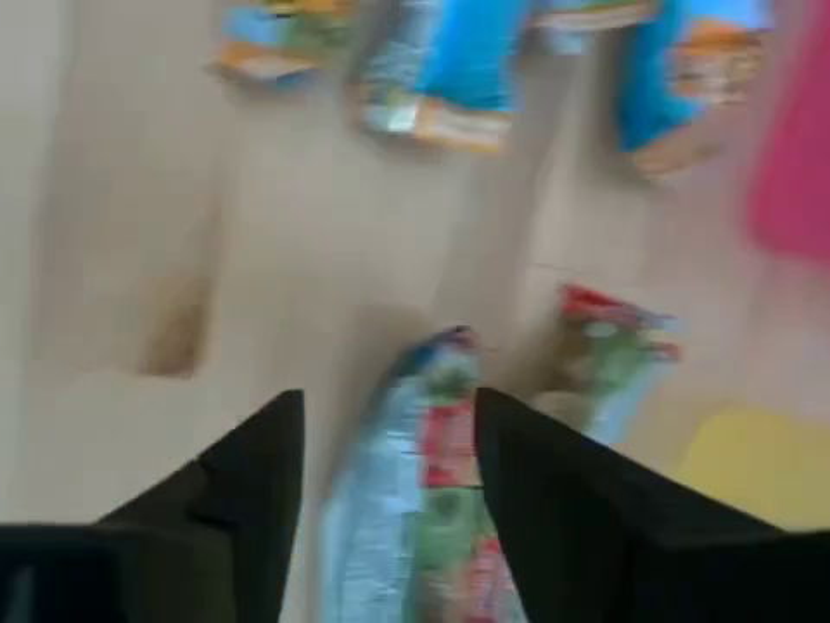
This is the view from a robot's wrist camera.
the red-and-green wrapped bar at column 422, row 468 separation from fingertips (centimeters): 5.8
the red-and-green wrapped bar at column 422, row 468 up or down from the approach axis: down
